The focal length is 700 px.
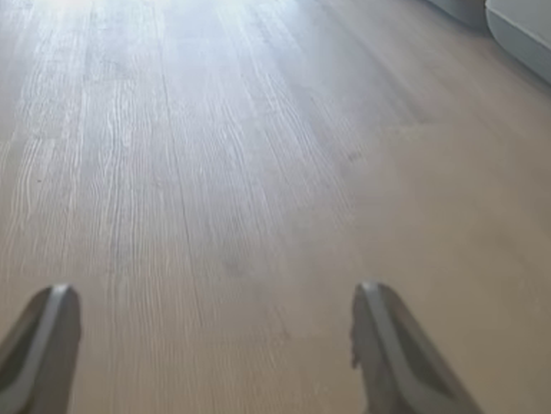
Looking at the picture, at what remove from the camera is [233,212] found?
3.641 ft

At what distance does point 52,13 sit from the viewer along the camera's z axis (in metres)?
2.00

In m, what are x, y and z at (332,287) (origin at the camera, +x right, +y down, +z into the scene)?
(0.076, 0.109, 0.961)

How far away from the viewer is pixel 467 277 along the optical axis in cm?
99.9

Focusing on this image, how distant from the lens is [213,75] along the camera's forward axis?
5.309 ft

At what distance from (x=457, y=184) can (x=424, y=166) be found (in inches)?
2.96

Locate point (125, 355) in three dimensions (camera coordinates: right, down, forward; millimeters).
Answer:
(-180, 177, 829)

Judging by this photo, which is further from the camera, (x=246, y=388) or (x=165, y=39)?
(x=165, y=39)

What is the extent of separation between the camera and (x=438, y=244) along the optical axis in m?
1.06

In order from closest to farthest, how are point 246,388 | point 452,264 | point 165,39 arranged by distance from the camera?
point 246,388, point 452,264, point 165,39

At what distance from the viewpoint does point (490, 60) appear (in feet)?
5.78

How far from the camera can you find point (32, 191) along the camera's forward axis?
1.15m

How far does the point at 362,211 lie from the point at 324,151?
0.697ft

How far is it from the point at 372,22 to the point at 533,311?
125.5 cm

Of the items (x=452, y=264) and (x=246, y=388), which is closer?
(x=246, y=388)

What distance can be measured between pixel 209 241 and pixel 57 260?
0.22m

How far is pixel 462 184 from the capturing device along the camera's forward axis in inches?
48.19

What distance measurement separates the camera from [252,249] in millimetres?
1027

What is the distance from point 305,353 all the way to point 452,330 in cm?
19.3

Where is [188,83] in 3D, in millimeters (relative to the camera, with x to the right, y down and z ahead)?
(-196, -273, 1566)

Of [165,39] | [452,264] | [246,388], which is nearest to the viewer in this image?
[246,388]

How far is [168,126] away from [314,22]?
779mm
